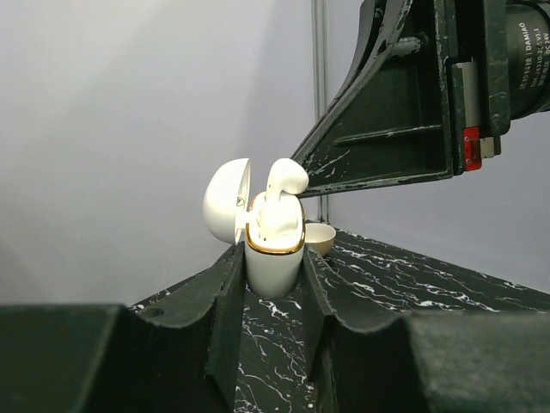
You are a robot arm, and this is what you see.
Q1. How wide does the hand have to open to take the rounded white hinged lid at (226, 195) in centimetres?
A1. Approx. 1.6 centimetres

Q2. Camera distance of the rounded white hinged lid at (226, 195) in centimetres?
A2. Approx. 12.3 centimetres

